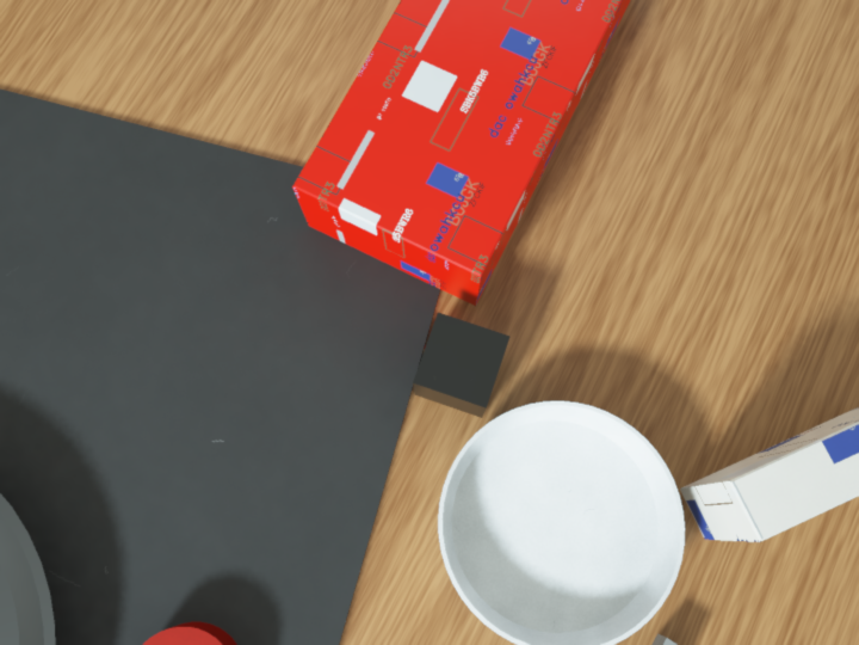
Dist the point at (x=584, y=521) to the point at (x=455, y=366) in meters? 0.092
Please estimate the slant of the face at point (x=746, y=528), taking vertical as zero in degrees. 1
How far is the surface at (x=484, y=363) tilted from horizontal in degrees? 0
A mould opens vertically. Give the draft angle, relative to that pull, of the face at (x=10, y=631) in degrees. 90
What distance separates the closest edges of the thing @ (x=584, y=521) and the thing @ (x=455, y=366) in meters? 0.005
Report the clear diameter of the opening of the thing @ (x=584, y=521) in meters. 0.102
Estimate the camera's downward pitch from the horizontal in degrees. 76
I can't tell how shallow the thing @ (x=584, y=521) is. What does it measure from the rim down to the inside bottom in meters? 0.020
